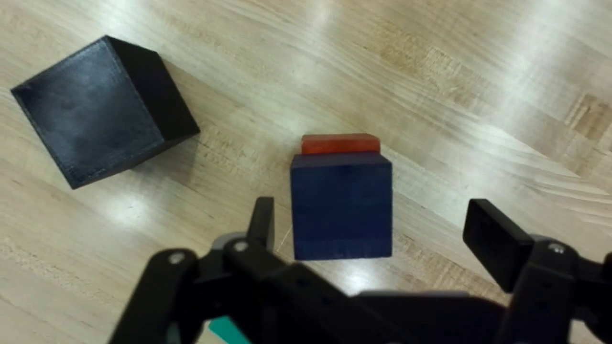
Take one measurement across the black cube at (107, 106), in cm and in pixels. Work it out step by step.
Real span ≈ 9.4 cm
Edge pixels: (43, 142), (169, 74)
Span in pixels = √((169 - 43)² + (142 - 74)²) = 143 px
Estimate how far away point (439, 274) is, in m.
0.29
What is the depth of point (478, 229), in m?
0.15
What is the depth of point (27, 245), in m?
0.30
